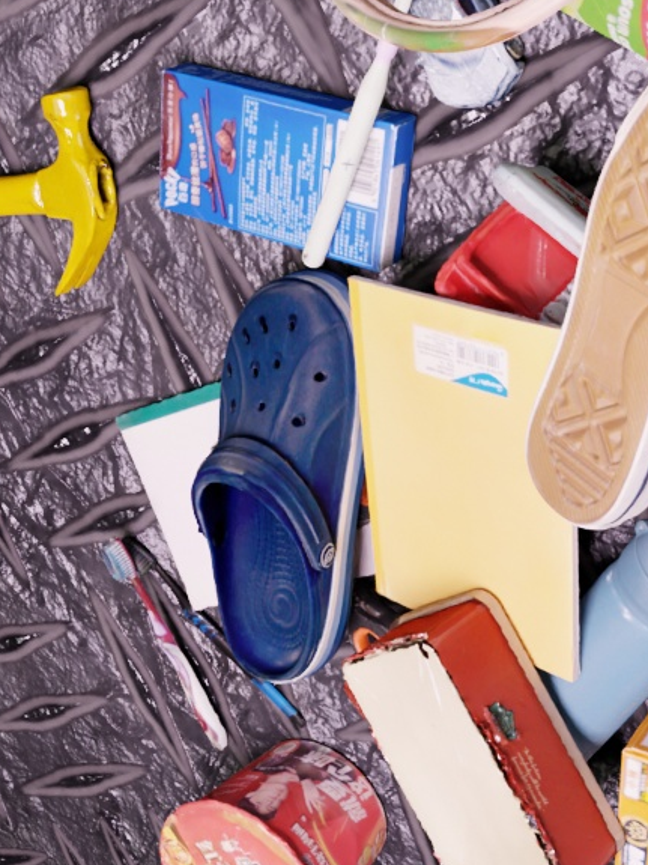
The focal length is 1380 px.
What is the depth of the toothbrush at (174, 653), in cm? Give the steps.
Edges: (107, 540), (226, 747)
Real size parallel to the image plane ~ 17.5 cm
Size in the image = sqrt((226 - 107)**2 + (747 - 540)**2) = 239 px
Depth = focal length * real size / size in the image = 1380 * 17.5 / 239 = 101.0 cm
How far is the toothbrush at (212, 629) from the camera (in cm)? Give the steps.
Edges: (122, 539), (300, 722)
Real size parallel to the image plane ~ 18.4 cm
Size in the image = sqrt((300 - 122)**2 + (722 - 539)**2) = 255 px
Depth = focal length * real size / size in the image = 1380 * 18.4 / 255 = 99.6 cm
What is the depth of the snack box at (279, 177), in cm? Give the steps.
Edges: (160, 138), (408, 196)
Real size parallel to the image plane ~ 14.5 cm
Size in the image = sqrt((408 - 160)**2 + (196 - 138)**2) = 255 px
Depth = focal length * real size / size in the image = 1380 * 14.5 / 255 = 78.5 cm
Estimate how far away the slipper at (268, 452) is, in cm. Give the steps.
Edges: (275, 280), (275, 685)
Real size parallel to the image plane ~ 23.9 cm
Size in the image = 685 - 280 = 405 px
Depth = focal length * real size / size in the image = 1380 * 23.9 / 405 = 81.4 cm
